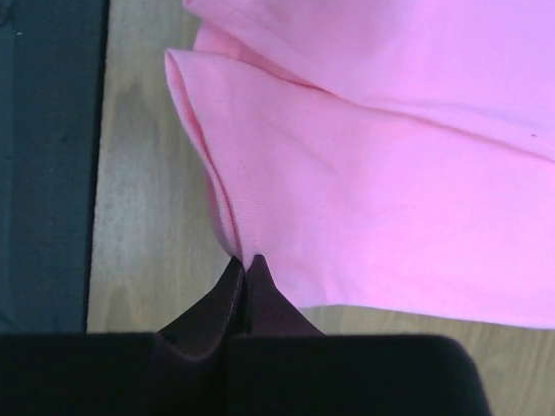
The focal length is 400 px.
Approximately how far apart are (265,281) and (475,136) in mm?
141

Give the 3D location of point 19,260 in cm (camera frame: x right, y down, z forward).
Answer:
(-13.1, 2.7, 19.8)

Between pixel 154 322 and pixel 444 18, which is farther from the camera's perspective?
pixel 154 322

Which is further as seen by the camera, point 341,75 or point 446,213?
point 446,213

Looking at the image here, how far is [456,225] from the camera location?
8.24 inches

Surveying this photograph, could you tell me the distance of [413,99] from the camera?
0.607 feet

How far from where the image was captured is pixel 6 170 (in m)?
0.186

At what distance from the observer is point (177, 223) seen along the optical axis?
0.206 m

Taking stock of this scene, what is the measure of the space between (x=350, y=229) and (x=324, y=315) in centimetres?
6.3

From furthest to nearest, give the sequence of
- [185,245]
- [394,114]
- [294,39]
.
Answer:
[185,245]
[394,114]
[294,39]

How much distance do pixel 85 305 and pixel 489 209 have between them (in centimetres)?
21.9

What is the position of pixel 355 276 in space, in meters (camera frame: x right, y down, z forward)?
(0.040, 0.035, 0.207)

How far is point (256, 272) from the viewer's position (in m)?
0.123

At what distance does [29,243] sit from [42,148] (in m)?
0.049

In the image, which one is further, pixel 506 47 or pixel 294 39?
pixel 506 47

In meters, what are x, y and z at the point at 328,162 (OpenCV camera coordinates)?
(0.023, -0.020, 0.183)

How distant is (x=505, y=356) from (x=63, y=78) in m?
0.302

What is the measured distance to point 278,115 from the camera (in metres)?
0.170

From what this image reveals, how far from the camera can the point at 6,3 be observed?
0.556 ft

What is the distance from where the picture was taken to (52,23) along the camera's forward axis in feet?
0.571

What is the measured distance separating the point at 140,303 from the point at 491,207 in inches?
7.58

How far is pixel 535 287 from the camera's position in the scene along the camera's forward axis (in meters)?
0.231

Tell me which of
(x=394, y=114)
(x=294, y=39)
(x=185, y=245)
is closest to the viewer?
(x=294, y=39)
